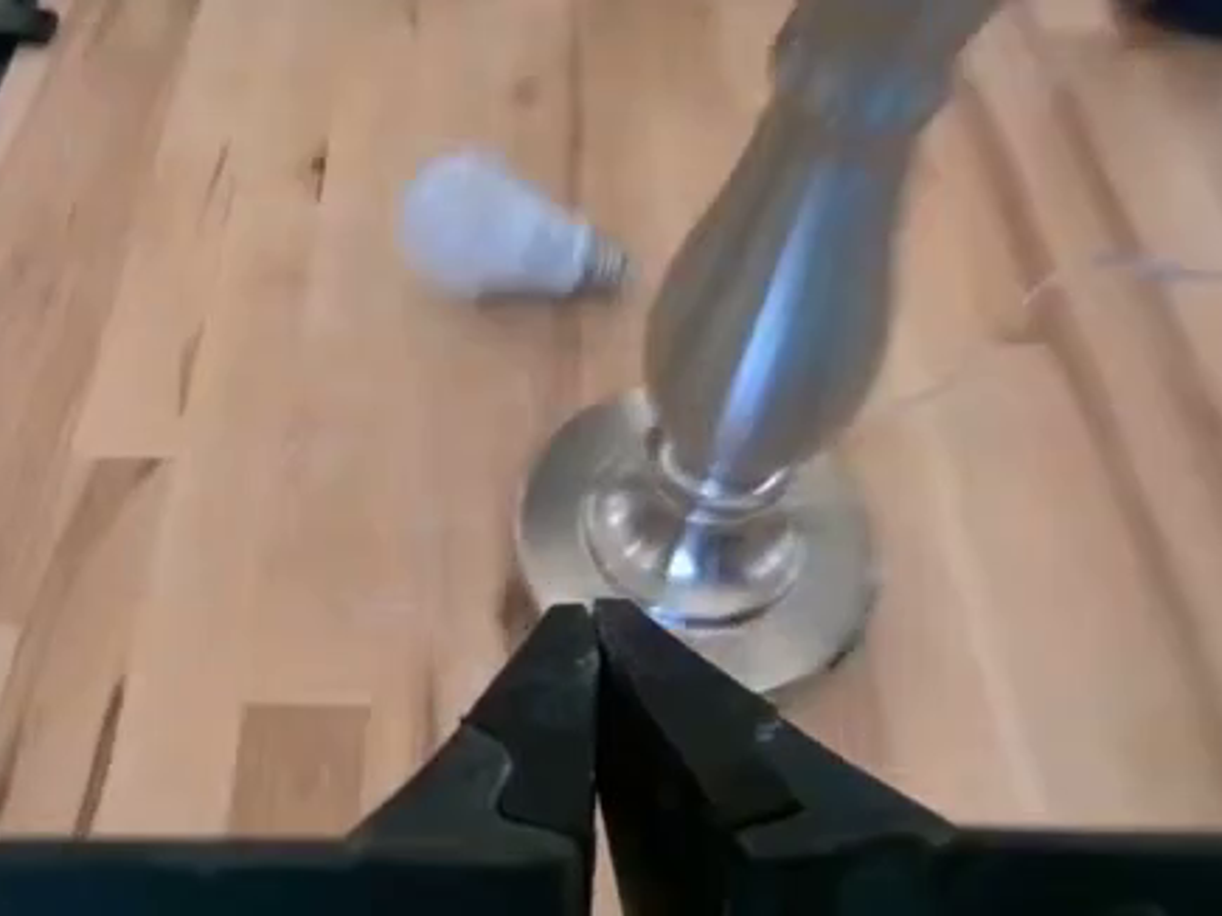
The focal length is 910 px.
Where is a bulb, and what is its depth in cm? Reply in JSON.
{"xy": [490, 240], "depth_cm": 40.0}
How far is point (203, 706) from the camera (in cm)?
32.7
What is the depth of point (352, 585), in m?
0.351
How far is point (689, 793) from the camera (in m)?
0.066
